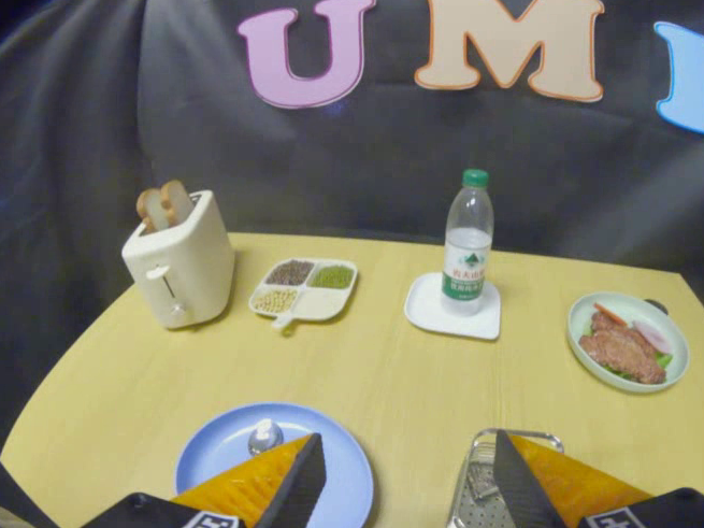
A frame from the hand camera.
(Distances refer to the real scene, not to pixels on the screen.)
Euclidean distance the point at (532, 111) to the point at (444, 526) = 27.8 inches
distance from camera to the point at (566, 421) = 12.1 inches
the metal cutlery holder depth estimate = 8.8 inches
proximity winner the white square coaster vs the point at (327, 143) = the white square coaster
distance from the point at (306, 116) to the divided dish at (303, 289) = 15.6 inches
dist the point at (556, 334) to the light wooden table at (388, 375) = 9.9 inches
